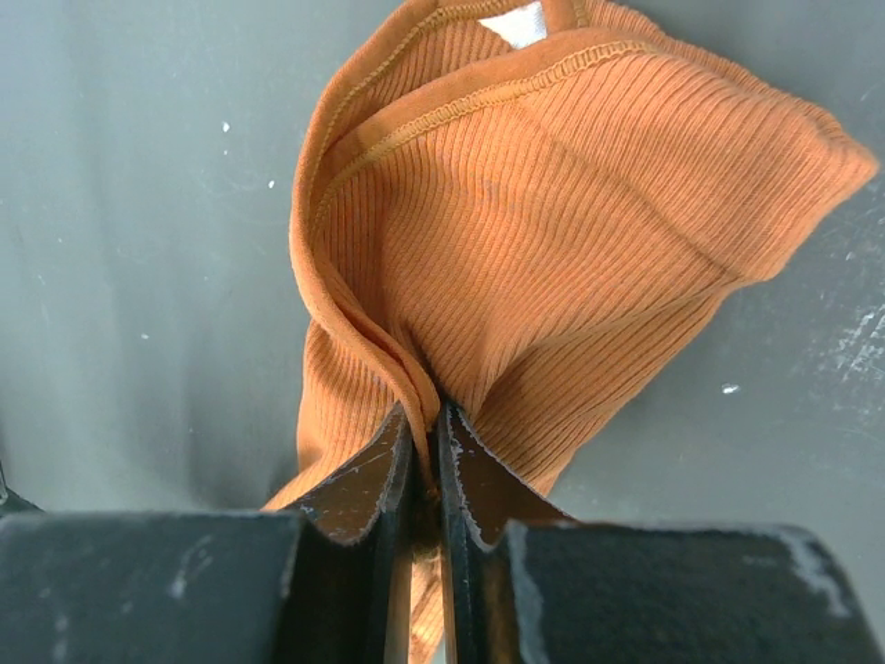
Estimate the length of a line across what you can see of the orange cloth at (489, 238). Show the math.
Physical span ≈ 13.8 cm
Endpoints: (297, 431), (684, 44)
Span in the image = √((684 − 297)² + (431 − 44)²) = 547 px
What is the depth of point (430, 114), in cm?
12.1
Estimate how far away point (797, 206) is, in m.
0.10
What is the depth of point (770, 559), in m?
0.03
